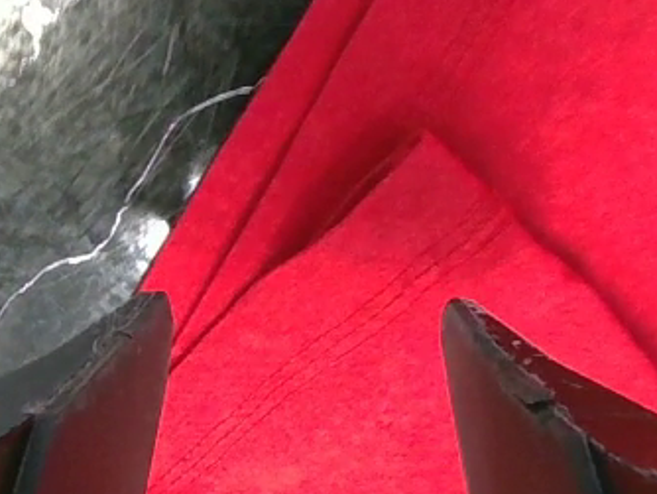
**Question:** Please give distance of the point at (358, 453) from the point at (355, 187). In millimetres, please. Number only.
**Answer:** 69

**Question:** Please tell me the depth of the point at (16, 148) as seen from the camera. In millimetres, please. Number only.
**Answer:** 153

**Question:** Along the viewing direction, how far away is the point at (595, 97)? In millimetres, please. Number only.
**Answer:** 154

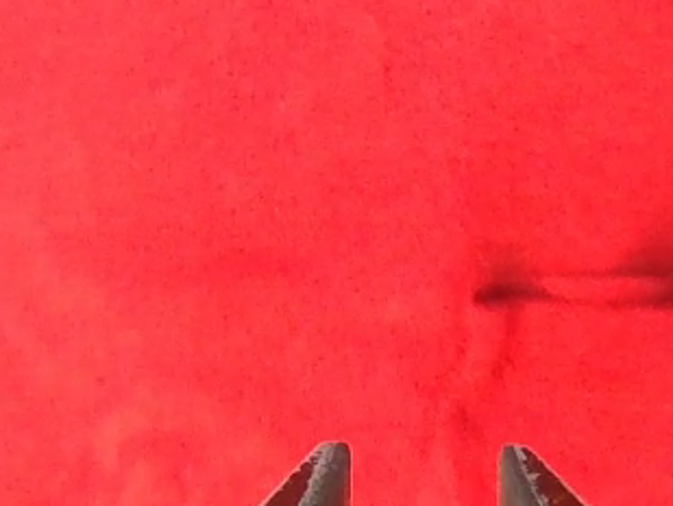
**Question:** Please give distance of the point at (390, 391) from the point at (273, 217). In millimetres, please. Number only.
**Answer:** 61

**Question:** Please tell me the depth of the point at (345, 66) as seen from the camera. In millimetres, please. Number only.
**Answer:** 240

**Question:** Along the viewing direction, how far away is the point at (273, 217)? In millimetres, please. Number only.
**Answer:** 248

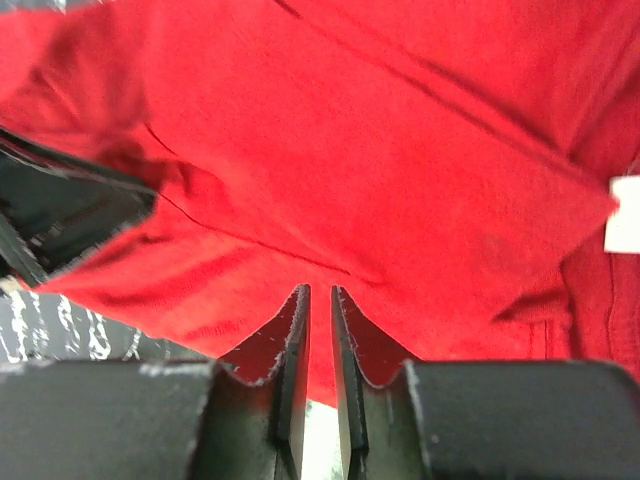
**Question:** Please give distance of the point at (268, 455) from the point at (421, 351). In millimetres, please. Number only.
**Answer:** 140

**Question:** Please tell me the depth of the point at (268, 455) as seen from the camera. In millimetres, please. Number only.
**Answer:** 63

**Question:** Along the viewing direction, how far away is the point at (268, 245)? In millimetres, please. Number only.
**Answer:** 224

